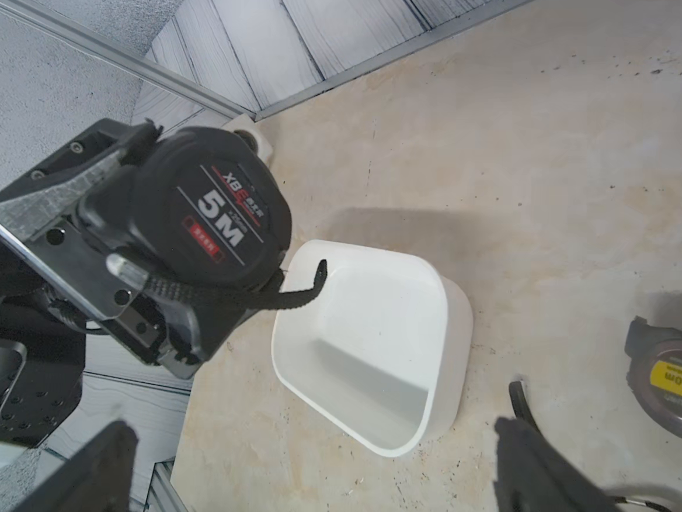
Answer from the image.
[request] Estimate how much forward motion is left before the fingertips draw level with the storage box at (x=445, y=353).
[reply] 176 mm.
[request] Estimate how much forward motion is left before the fingertips draw level with the black strap at (x=250, y=298).
[reply] 51 mm.
[request] Estimate how much forward motion is left before the fingertips draw level with the black tape measure at (x=213, y=207).
[reply] 61 mm.
[request] Measure the sideways offset of the storage box at (x=445, y=353) from the jaws.
[reply] Right by 102 mm.
[request] To aim at the black tape measure at (x=213, y=207), where should the TCP go, across and up or down?
[reply] Left by 38 mm; up by 24 mm.
[request] which way to nudge the arm for the black strap at (x=250, y=298), left or right
[reply] Left.
